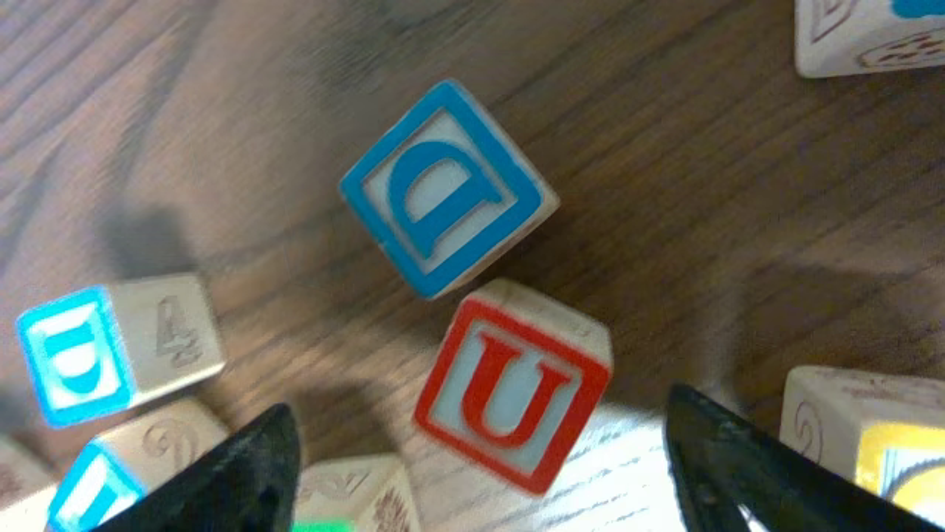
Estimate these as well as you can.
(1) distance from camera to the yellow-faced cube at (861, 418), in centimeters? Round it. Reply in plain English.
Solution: The yellow-faced cube at (861, 418) sits about 8 cm away.
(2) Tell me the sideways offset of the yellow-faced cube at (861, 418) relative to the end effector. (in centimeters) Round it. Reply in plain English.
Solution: Something like 6 cm to the right.
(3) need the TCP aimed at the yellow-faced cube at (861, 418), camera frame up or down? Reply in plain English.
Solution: Direction: up.
